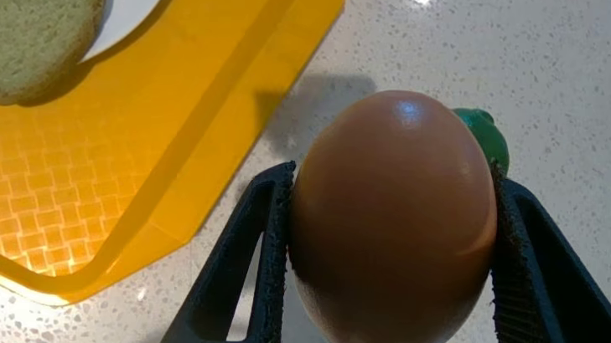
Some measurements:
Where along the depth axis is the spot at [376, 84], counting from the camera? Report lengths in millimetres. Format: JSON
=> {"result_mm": 355}
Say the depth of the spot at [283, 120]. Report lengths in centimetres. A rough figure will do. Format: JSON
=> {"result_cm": 34}
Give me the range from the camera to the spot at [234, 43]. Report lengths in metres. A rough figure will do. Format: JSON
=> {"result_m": 0.33}
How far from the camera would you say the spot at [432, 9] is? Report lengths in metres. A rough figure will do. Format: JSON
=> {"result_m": 0.37}
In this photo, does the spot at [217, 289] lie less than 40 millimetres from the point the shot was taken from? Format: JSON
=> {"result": false}
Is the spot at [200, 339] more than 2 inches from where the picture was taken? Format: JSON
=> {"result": true}
